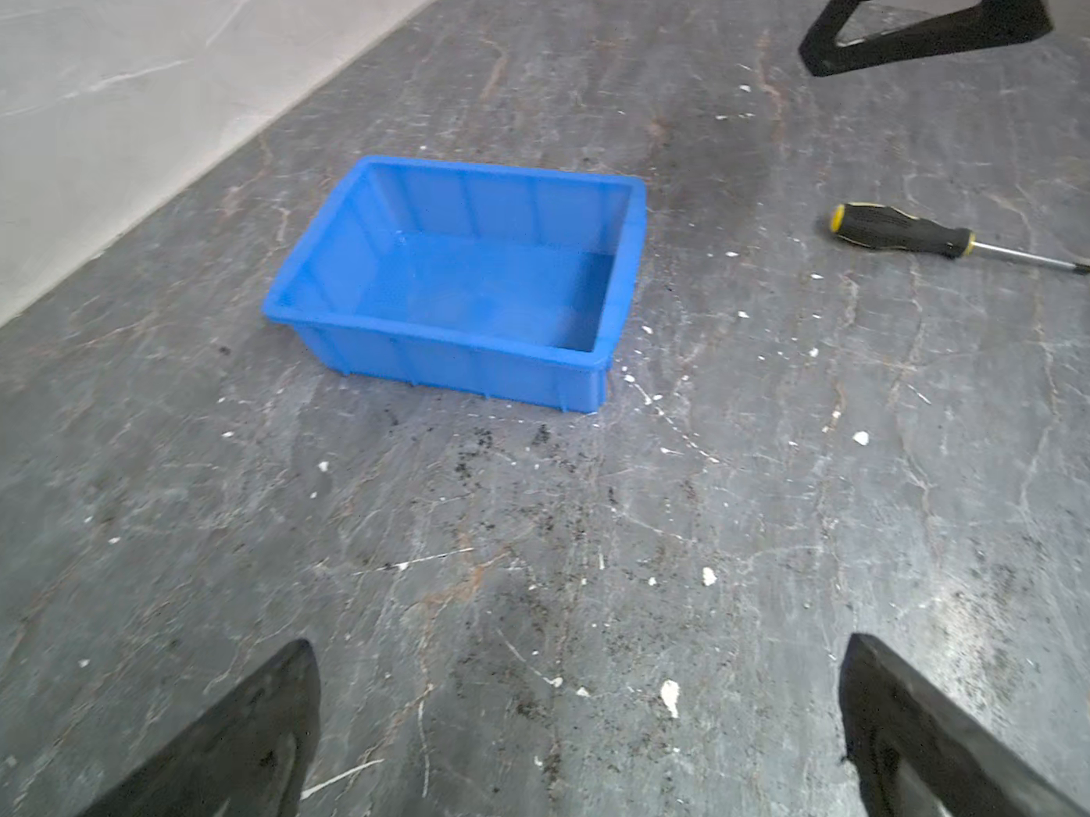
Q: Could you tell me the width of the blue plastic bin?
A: 13.9 centimeters
